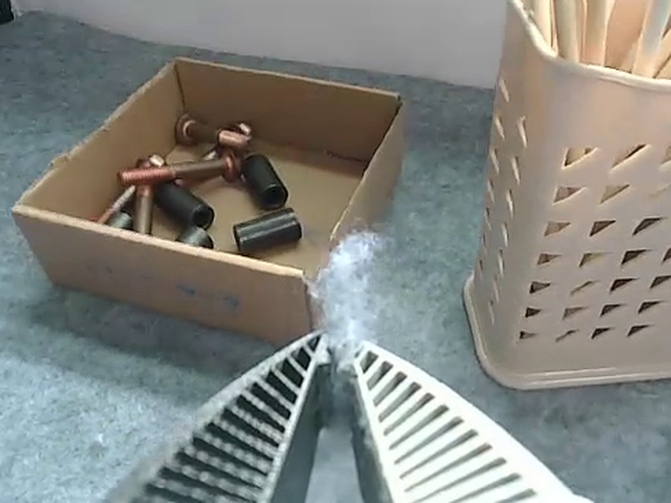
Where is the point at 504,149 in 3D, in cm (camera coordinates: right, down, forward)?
(6.3, -3.8, 22.9)

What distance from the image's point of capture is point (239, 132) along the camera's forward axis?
1.329 feet

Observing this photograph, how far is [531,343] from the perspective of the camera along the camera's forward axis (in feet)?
0.85

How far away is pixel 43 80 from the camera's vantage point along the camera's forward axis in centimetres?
50.1

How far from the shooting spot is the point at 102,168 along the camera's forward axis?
359mm

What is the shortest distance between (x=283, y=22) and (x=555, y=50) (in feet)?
1.16

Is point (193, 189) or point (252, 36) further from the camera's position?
point (252, 36)

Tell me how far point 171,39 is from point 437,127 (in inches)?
10.35

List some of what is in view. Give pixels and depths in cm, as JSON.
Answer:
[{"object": "box", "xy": [141, 266], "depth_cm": 29.6}, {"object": "basket", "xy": [649, 247], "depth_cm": 21.7}]

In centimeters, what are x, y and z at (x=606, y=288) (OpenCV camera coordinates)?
(10.4, 1.4, 23.3)

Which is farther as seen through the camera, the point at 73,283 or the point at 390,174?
the point at 390,174

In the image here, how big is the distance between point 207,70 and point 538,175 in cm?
26.4

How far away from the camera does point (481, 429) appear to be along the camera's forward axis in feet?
0.33

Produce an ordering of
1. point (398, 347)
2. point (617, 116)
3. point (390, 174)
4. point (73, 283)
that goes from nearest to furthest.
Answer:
point (617, 116) < point (398, 347) < point (73, 283) < point (390, 174)

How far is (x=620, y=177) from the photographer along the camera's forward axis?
193 mm

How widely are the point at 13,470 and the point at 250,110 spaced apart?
0.790 feet

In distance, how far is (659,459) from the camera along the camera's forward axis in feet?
0.81

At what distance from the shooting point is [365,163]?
1.293 feet
